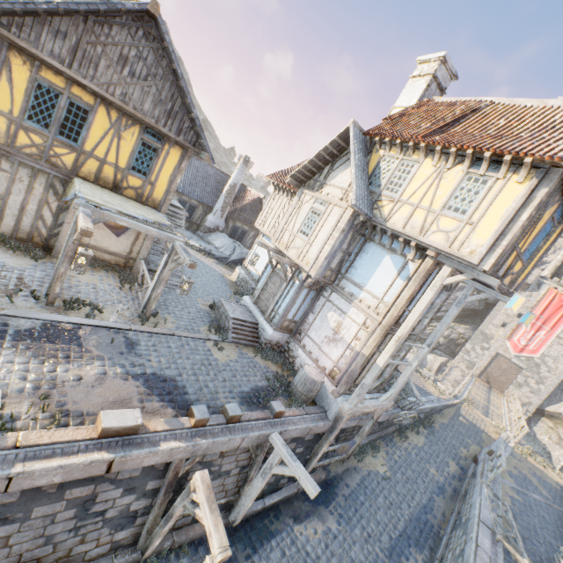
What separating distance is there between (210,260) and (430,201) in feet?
50.4

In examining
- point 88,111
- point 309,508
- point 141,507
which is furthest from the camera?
point 309,508

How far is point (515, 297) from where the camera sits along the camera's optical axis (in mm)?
7496

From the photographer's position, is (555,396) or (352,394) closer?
(352,394)

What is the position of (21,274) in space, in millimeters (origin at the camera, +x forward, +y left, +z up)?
(8656, 7994, 203)

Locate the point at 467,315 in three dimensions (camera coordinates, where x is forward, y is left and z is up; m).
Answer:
(39.09, -25.84, -4.70)

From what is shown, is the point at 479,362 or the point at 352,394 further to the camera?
the point at 479,362

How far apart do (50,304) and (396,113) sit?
14.5 meters

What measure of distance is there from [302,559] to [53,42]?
55.4ft

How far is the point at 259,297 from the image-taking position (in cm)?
1387

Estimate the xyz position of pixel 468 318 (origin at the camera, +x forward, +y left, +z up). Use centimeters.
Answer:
(3897, -2588, -505)

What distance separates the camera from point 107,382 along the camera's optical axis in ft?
22.4

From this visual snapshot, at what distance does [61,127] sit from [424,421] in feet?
73.8

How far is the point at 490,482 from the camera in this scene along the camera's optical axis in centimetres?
1186

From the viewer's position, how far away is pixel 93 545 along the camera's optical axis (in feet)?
19.7

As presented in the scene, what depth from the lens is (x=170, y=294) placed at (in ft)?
41.4

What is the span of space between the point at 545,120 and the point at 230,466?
13954mm

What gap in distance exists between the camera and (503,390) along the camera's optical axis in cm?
3403

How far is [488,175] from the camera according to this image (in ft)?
26.7

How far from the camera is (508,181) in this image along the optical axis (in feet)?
25.6

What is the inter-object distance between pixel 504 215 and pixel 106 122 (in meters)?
12.7

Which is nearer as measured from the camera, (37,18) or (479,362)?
(37,18)

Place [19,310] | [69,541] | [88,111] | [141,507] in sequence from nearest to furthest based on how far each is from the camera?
[69,541] → [141,507] → [19,310] → [88,111]
